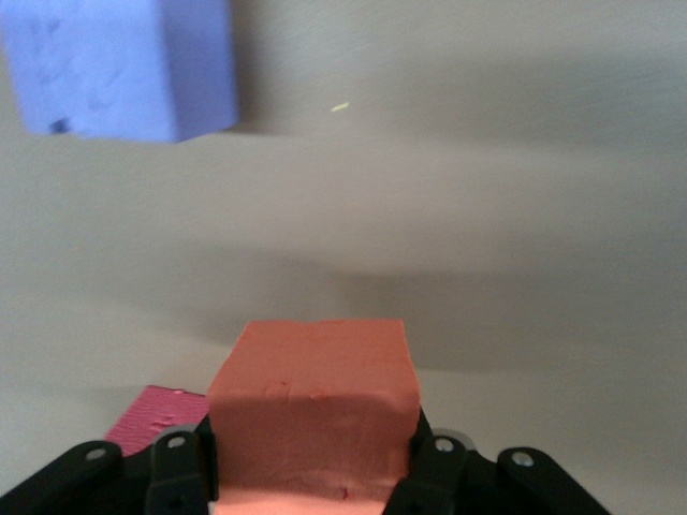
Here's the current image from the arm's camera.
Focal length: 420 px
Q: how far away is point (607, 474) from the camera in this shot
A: 0.26 m
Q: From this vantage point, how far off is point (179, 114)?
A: 0.15 m
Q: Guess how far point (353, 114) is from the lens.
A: 0.19 m
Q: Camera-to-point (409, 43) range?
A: 0.18 m
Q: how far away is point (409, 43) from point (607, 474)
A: 0.28 m
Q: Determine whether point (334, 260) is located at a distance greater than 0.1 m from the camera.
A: yes
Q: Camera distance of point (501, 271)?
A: 0.22 m
